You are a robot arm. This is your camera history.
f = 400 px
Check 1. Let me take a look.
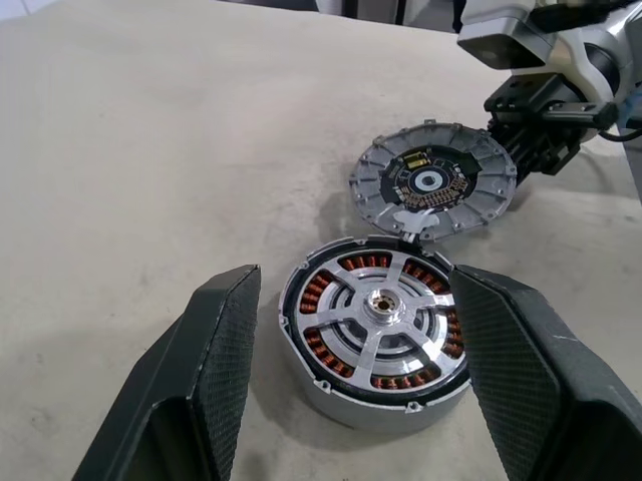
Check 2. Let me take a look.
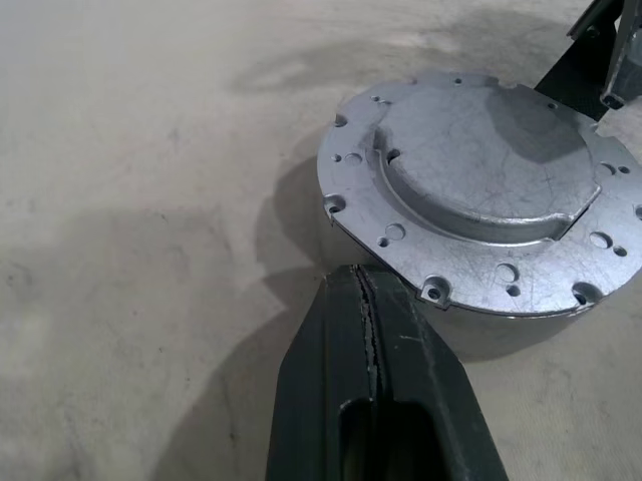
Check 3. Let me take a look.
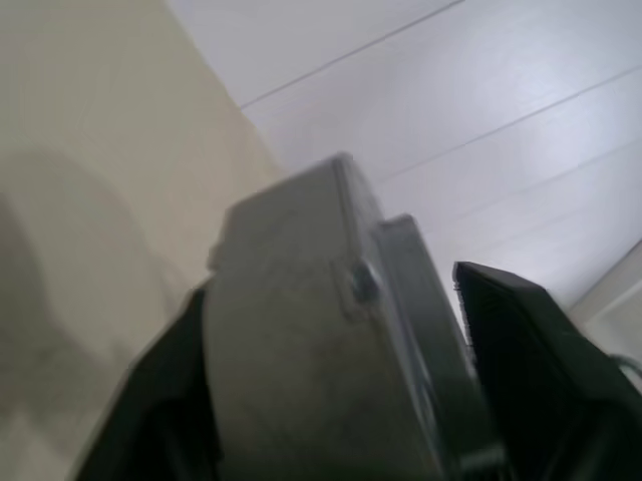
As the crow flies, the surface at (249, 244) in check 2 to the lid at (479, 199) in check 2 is 7.0cm.
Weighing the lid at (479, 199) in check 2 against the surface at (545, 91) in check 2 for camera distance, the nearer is the lid at (479, 199) in check 2.
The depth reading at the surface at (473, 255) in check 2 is 9.2cm.
